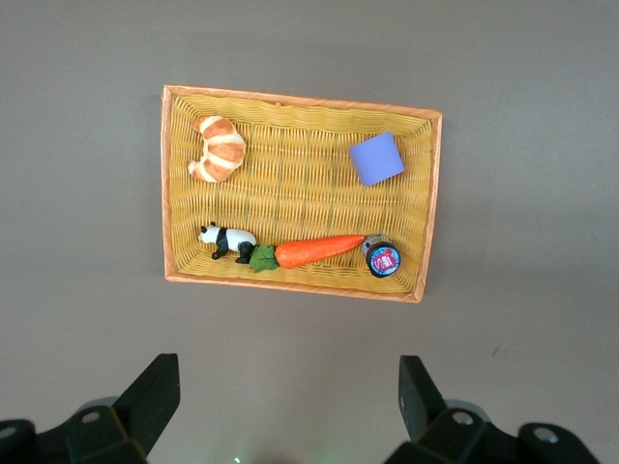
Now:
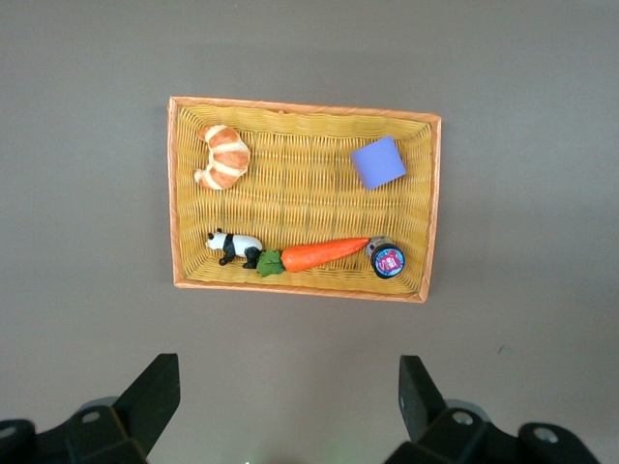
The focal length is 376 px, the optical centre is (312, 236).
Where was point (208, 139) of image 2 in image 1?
[203, 130]
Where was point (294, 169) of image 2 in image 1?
[290, 163]
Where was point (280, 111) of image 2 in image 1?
[278, 103]
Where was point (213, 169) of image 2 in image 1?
[207, 161]
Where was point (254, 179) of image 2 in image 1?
[250, 172]
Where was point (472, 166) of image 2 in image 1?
[472, 165]
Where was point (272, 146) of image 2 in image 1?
[268, 139]
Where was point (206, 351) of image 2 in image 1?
[197, 346]
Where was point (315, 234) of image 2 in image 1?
[311, 230]
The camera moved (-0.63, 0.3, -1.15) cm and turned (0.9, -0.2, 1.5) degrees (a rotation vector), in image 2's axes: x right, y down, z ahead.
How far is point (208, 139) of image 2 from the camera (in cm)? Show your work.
Match in image 1: (203, 130)
Lens distortion: small
With the camera's turn undone = (203, 130) rotated by (-0.9, 0.2, -1.5) degrees = (202, 139)
Shift in x = 202 − 208 = -6 px, too small to triangulate
Depth by eye ≈ 57.0 cm
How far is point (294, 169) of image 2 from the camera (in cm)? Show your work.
Match in image 1: (290, 163)
Lens distortion: small
With the camera's turn undone = (290, 163) rotated by (-0.9, 0.2, -1.5) degrees = (290, 170)
Shift in x = 290 − 294 = -4 px, too small to triangulate
Depth by eye ≈ 61.1 cm
